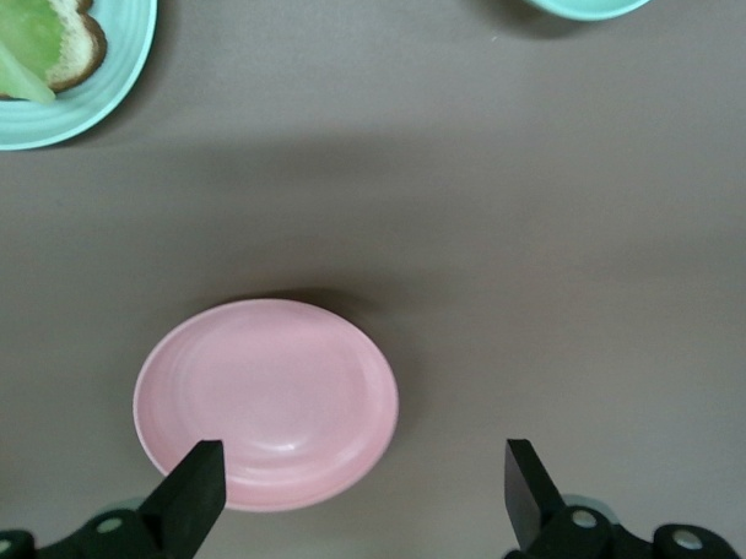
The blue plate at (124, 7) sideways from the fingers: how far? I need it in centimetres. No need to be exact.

Left 15 centimetres.

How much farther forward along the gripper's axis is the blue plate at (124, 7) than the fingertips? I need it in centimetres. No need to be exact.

13 centimetres.

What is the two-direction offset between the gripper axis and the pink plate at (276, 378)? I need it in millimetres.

Left 87 millimetres, down 44 millimetres.

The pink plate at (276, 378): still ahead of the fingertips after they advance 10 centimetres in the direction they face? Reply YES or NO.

YES.

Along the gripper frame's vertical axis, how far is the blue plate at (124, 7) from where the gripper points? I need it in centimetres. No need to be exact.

Up 20 centimetres.

